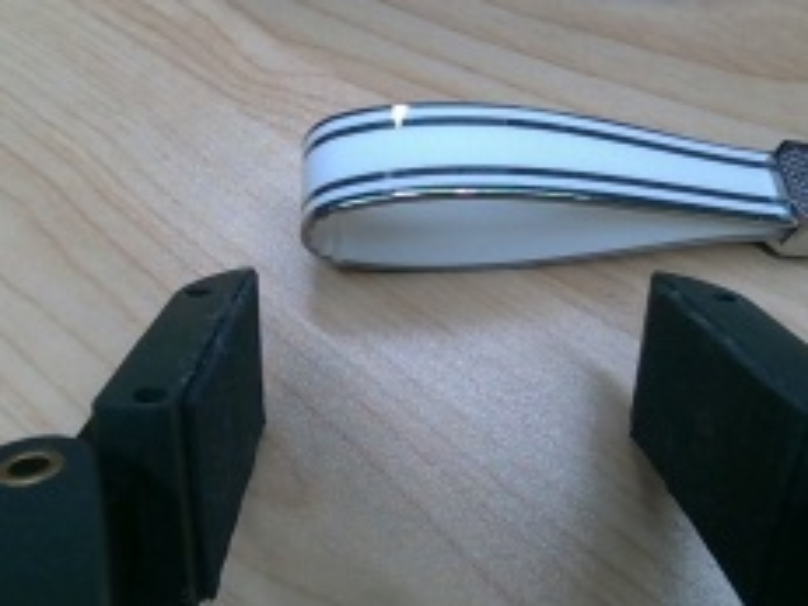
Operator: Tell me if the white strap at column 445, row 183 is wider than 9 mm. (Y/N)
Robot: Y.
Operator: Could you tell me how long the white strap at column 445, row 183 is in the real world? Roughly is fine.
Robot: 72 mm.
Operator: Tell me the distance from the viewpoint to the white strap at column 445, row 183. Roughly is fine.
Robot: 103 mm.
